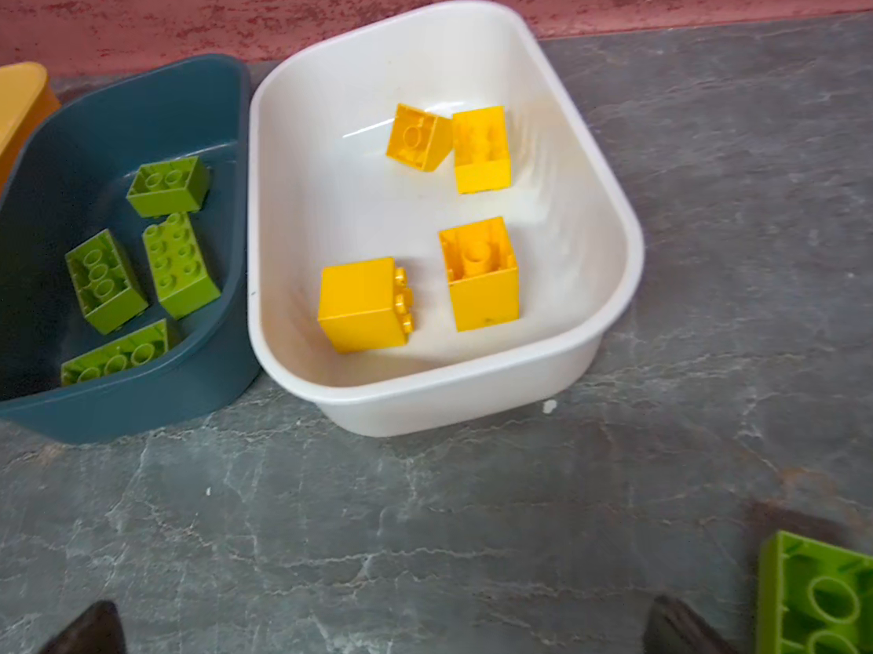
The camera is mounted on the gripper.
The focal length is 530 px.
(1) After a horizontal flip of the image, would the green brick at <188, 288> sit on the right side of the yellow brick at <365, 317>?
Solution: Yes.
(2) Suppose the blue tub at <177, 112> gets flicked horizontally so it crosses the whole picture before leaving. Does it go left or right?
Solution: Right.
(3) Should someone behind the camera, looking the same way, grab the green brick at <188, 288> with their left or right hand to avoid reaching across their body?
Solution: Left.
